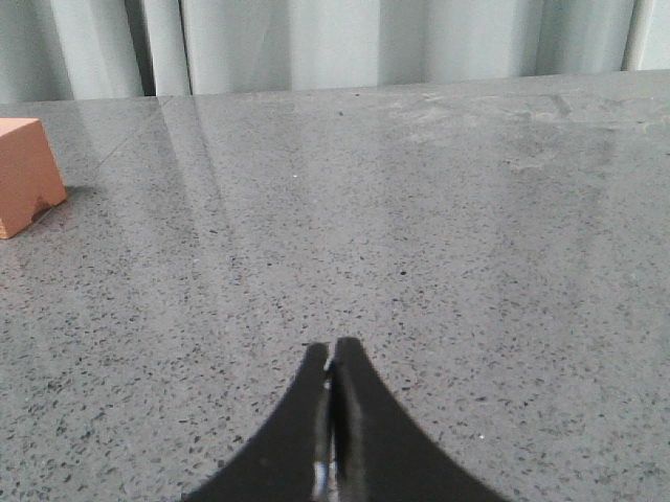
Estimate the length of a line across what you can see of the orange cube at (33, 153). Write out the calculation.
Actual size: about 6.7 cm
Edge pixels: (33, 118), (33, 220)
Apparent size = 220 - 118 = 102 px
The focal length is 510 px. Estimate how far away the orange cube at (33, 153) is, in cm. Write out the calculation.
Depth = focal length * actual size / apparent size = 510 * 6.7 / 102 = 33.5 cm
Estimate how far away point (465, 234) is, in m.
0.31
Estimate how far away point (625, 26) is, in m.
0.61
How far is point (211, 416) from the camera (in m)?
0.20
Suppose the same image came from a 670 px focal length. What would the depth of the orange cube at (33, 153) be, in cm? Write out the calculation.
Depth = focal length * actual size / apparent size = 670 * 6.7 / 102 = 44.0 cm
